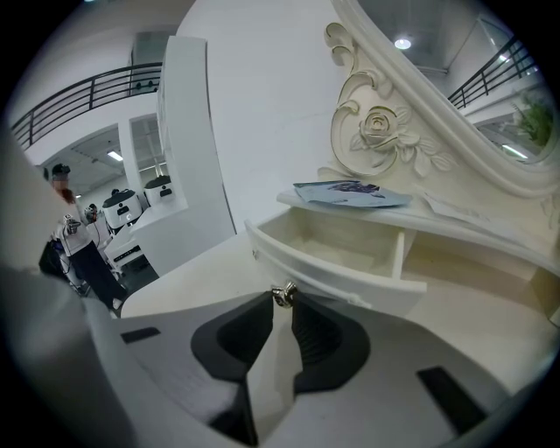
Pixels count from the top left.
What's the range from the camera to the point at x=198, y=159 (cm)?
Looks like 63.4 centimeters.

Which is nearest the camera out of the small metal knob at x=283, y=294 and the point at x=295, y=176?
Looks like the small metal knob at x=283, y=294.

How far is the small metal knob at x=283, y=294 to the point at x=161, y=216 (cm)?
Close to 86.3 centimeters.

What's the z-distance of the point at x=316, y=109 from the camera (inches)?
It's 10.0 inches away.

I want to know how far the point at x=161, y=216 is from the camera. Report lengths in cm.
Roughly 60.7 centimeters from the viewpoint.

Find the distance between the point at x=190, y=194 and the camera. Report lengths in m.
0.660 meters or so.

